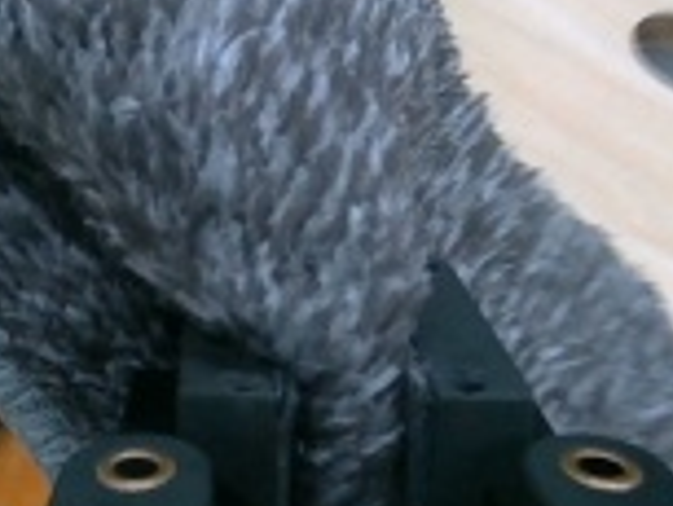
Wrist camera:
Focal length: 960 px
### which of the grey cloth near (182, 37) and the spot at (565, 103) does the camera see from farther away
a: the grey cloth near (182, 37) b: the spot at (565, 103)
b

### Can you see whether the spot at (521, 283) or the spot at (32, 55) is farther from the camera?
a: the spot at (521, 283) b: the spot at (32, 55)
a

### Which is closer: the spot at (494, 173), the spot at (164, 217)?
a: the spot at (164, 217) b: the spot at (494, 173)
a

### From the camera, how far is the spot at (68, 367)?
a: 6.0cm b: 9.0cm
b

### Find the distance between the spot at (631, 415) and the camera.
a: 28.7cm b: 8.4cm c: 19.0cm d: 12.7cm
d

